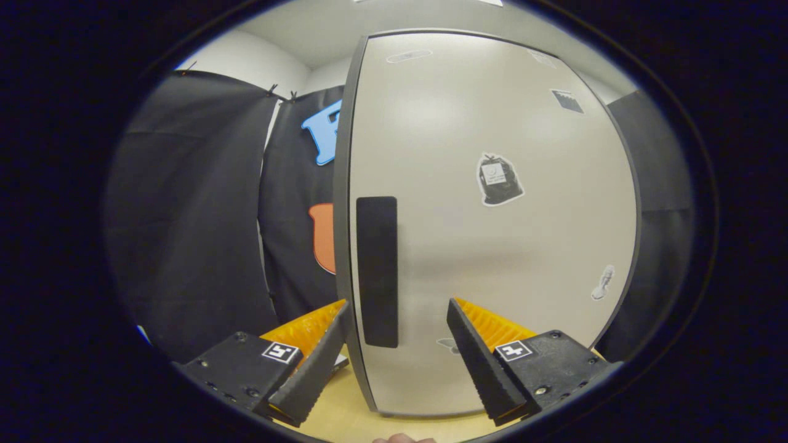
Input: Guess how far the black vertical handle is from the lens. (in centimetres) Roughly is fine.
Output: 15 centimetres
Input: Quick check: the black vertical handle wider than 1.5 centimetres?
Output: yes
